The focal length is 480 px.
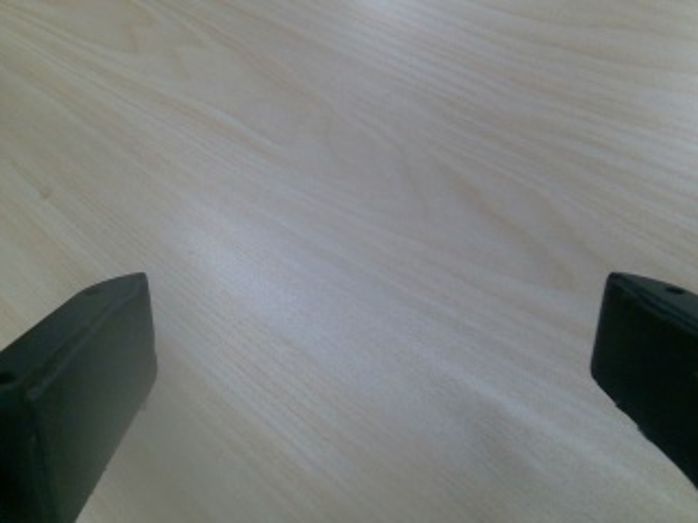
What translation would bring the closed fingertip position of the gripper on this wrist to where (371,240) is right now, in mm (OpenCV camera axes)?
(5, -14, 72)

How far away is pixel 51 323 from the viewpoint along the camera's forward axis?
7.0 centimetres

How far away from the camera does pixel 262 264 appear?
0.184 m

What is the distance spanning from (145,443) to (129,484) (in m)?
0.013

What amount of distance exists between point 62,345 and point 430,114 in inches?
7.12

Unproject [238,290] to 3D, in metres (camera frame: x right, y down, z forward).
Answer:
(-0.042, 0.011, 0.180)

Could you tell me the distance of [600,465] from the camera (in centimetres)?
14.3

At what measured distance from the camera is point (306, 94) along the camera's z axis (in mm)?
222

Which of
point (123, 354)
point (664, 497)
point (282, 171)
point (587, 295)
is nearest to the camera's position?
point (123, 354)

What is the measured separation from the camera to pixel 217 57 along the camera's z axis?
0.241 meters

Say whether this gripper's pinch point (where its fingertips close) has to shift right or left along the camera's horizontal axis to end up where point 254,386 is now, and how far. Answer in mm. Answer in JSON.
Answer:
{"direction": "left", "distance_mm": 37}

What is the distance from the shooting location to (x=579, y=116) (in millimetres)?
201

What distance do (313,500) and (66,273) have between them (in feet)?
0.441

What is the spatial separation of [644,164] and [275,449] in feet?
0.570

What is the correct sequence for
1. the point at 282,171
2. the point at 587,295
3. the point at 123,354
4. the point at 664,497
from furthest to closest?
the point at 282,171, the point at 587,295, the point at 664,497, the point at 123,354

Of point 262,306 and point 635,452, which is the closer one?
point 635,452

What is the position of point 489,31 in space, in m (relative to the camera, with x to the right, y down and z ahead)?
(0.067, -0.110, 0.229)

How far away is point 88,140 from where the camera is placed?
224 mm

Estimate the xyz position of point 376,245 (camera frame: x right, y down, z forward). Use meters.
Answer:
(0.010, -0.006, 0.183)

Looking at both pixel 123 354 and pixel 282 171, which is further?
pixel 282 171

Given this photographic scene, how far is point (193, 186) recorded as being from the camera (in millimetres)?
205

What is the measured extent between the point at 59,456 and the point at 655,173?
208 mm

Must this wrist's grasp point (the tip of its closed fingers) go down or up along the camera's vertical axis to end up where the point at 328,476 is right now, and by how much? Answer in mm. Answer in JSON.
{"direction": "down", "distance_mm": 61}

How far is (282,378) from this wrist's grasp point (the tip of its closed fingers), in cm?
6.7

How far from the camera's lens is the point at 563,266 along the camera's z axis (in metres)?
0.172

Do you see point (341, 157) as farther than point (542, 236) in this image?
Yes

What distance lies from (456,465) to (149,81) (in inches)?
8.85
